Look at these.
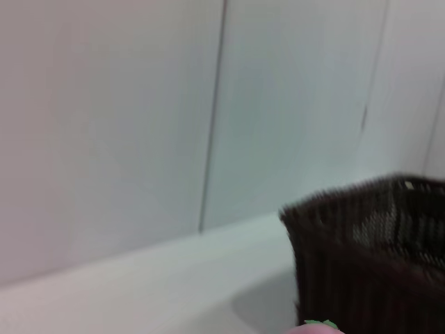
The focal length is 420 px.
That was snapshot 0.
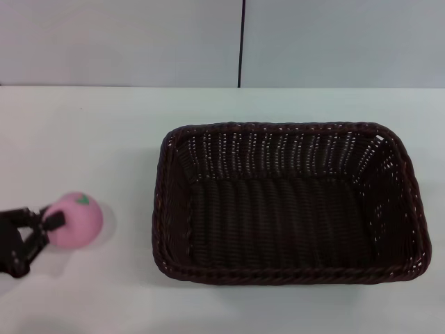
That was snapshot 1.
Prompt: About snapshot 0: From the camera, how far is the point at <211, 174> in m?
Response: Around 0.60 metres

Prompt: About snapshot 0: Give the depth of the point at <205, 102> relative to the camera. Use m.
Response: Around 0.55 metres

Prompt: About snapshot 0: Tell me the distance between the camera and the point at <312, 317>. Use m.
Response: Around 0.42 metres

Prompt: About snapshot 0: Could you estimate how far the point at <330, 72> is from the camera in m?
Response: Around 0.71 metres

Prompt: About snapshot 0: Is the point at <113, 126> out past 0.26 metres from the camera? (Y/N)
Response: Y

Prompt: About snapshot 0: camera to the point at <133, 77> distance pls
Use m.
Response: Around 0.48 metres

